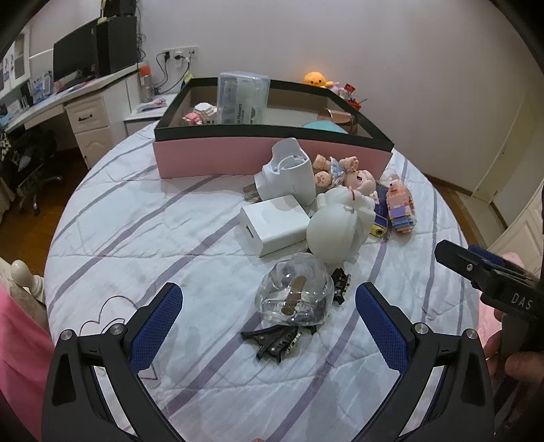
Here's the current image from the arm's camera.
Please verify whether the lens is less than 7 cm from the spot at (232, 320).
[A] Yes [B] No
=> B
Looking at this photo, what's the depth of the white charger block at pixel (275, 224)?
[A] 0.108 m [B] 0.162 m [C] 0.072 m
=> B
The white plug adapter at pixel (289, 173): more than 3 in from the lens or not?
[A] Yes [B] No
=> A
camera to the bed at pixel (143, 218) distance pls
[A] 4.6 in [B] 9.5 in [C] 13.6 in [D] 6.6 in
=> D
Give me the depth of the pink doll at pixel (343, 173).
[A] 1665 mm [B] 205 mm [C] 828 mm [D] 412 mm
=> B
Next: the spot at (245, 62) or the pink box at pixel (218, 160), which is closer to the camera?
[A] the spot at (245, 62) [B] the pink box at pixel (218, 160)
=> B
